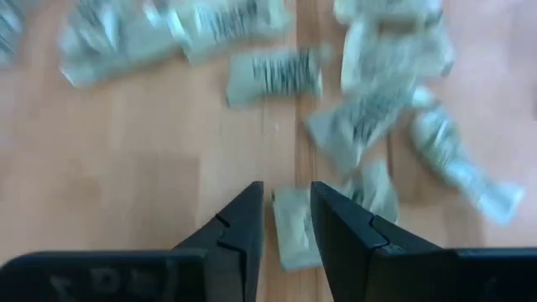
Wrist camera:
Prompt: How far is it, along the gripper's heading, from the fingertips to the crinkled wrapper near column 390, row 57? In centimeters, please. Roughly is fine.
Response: 4 centimeters.

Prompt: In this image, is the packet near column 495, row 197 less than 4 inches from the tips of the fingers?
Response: yes

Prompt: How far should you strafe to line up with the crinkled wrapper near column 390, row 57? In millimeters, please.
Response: Approximately 49 millimeters to the right.

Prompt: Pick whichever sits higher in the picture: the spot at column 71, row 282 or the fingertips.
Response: The fingertips are higher in the picture.

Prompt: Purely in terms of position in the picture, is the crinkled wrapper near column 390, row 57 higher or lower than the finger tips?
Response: The crinkled wrapper near column 390, row 57 is higher in the picture.

